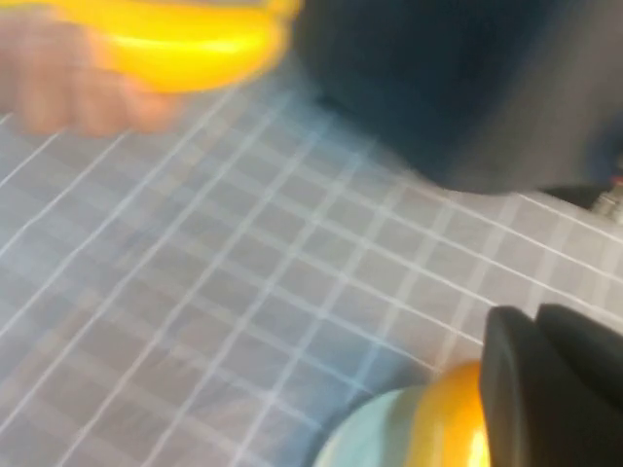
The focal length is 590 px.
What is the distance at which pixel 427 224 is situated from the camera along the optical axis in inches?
22.79

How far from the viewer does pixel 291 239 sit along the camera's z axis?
54.8 centimetres

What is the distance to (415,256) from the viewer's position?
555 millimetres

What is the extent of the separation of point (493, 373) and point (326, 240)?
0.444m

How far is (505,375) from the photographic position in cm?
10.2

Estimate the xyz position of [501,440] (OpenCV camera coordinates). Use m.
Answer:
(0.034, 0.034, 0.106)

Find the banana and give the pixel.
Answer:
(185, 45)

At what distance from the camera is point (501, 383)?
10.5 centimetres

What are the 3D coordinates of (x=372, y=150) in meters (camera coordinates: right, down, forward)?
(0.067, -0.102, 0.629)

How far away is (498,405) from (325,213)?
1.525 ft

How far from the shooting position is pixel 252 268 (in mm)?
532

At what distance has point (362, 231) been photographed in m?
0.562

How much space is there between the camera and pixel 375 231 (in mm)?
563
